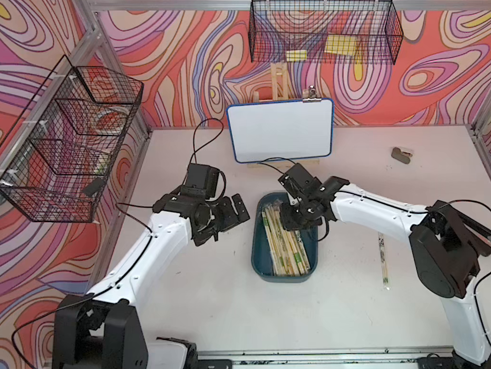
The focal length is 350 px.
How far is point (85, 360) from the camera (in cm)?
42.5
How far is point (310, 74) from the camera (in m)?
1.110
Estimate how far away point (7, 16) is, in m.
0.683
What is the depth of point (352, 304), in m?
0.854
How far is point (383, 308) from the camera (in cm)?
85.7
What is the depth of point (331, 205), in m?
0.665
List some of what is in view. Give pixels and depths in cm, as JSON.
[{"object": "yellow sticky note", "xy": [338, 44], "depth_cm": 91.2}, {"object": "olive and white stapler", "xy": [397, 153], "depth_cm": 112.8}]
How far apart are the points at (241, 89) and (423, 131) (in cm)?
65.8
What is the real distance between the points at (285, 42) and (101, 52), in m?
0.527
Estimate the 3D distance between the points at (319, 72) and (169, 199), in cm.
67.2
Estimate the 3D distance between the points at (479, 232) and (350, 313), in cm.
41.6
